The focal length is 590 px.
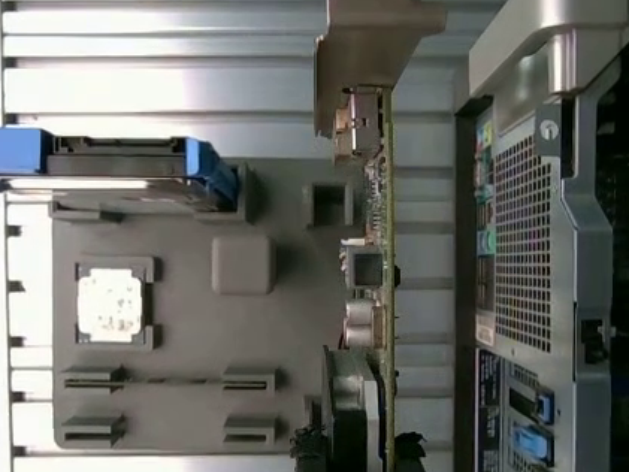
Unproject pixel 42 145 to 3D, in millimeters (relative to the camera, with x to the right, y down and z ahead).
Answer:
(-121, -40, 267)

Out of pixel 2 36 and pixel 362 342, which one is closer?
pixel 362 342

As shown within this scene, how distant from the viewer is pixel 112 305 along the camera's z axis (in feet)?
1.308

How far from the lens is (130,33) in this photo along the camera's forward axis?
43.1cm

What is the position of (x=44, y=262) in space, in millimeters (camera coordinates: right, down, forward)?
(-194, 19, 424)

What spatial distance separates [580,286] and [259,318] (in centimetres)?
22.7

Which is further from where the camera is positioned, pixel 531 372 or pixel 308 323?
pixel 308 323

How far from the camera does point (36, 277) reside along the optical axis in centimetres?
42.3

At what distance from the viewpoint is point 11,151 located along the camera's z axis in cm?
26.4

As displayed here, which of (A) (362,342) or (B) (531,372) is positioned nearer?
(A) (362,342)

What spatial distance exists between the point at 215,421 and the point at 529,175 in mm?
265

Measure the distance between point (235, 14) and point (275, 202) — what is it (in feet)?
0.450

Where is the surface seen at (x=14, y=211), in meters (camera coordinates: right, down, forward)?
(-0.215, -0.017, 0.424)

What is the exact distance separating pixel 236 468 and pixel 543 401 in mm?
231

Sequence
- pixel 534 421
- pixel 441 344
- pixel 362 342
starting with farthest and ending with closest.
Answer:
pixel 441 344
pixel 534 421
pixel 362 342

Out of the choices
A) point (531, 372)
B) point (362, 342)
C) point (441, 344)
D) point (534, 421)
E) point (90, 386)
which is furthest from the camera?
point (441, 344)

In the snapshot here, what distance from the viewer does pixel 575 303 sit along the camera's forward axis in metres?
0.253

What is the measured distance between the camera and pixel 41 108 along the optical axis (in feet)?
1.407

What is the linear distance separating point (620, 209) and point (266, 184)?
0.245 meters

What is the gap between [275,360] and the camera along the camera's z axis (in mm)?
413

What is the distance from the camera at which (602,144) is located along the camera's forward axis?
1.332 ft

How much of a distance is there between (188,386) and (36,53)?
0.261 metres

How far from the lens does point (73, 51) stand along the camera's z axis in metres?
0.431
